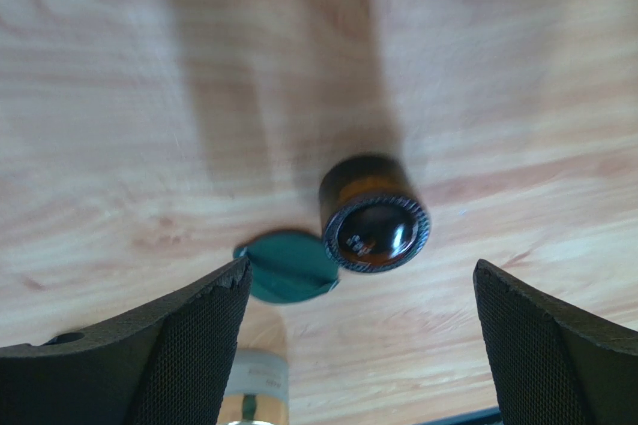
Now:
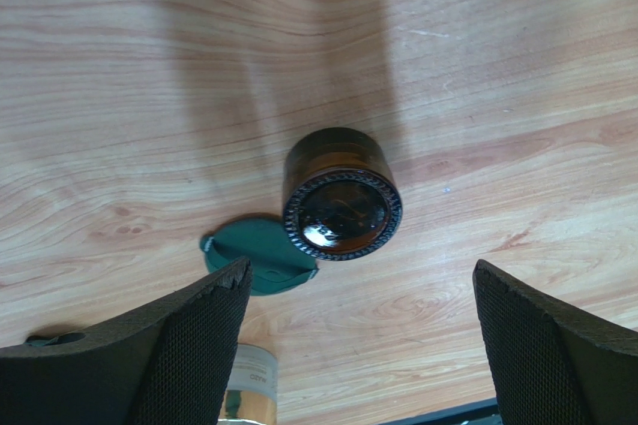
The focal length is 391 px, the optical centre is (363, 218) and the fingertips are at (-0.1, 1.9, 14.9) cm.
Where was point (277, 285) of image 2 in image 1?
[301, 294]
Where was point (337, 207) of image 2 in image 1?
[373, 225]
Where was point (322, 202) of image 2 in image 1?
[360, 220]
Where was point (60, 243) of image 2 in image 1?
[103, 249]
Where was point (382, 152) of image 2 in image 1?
[408, 177]
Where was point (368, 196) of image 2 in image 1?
[401, 216]
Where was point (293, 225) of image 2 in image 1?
[333, 239]
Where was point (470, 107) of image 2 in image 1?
[485, 141]
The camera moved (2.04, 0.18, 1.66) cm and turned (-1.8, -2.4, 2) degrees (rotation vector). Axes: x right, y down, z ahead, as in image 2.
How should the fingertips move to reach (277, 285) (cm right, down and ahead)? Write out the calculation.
Same point in image 1: (301, 294)
Lens distortion: small
With the camera's turn undone = (301, 294) rotated by (1.8, 2.4, -2) degrees = (320, 283)
Parallax in x = 320 - 277 = 43 px
Pixels from centre = 320 - 363 = -43 px
Depth = (focal length * move right - pixels from centre * move ahead) / parallax = (391 * 2.04 - (-43) * 1.66) / 43 = (797.64 - (-71.38)) / 43 = 869.02 / 43 = 20.2 cm
Right of the camera = (x - centre x) * depth / focal length = (277 - 363) * 20.2 / 391 = -4.4 cm
Down from the camera = (y - centre y) * depth / focal length = (285 - 218) * 20.2 / 391 = 3.5 cm
From the fingertips = (right, down, depth) - fingertips = (-4.4, 3.5, 20.2) - (-0.1, 1.9, 14.9) = (-4.3, 1.6, 5.3) cm
Would the fingertips close on that exact spot? no
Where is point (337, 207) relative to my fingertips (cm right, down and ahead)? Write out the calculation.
Same point in image 1: (373, 225)
Lens distortion: small
With the camera's turn undone = (373, 225) rotated by (1.8, 2.4, -2) degrees = (389, 212)
Parallax in x = 389 - 337 = 52 px
Pixels from centre = 389 - 363 = 26 px
Depth = (focal length * move right - pixels from centre * move ahead) / parallax = (391 * 2.04 - 26 * 1.66) / 52 = (797.64 - 43.16) / 52 = 754.48 / 52 = 14.5 cm
Right of the camera = (x - centre x) * depth / focal length = (337 - 363) * 14.5 / 391 = -1.0 cm
Down from the camera = (y - centre y) * depth / focal length = (207 - 218) * 14.5 / 391 = -0.4 cm
From the fingertips = (right, down, depth) - fingertips = (-1.0, -0.4, 14.5) - (-0.1, 1.9, 14.9) = (-0.9, -2.3, -0.4) cm
Would the fingertips close on that exact spot? maybe
